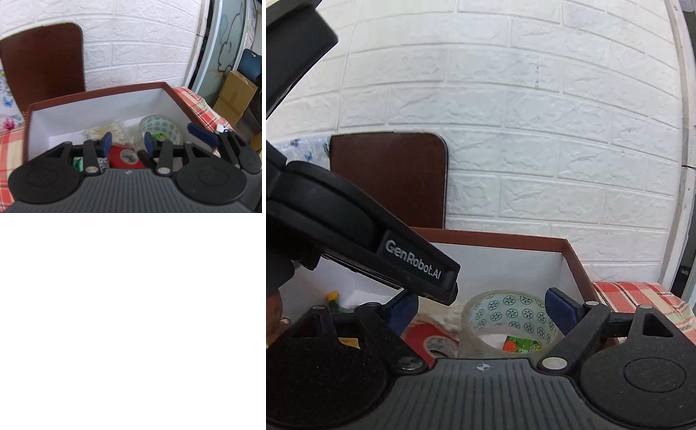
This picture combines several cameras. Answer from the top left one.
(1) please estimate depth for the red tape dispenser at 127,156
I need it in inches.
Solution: about 8.2 in
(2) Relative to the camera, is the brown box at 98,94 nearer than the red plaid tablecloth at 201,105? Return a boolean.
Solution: true
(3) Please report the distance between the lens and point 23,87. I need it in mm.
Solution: about 217 mm
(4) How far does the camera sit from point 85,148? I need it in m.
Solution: about 0.082 m
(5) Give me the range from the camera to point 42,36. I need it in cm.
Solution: about 18.4 cm
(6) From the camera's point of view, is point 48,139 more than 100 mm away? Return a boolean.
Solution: true
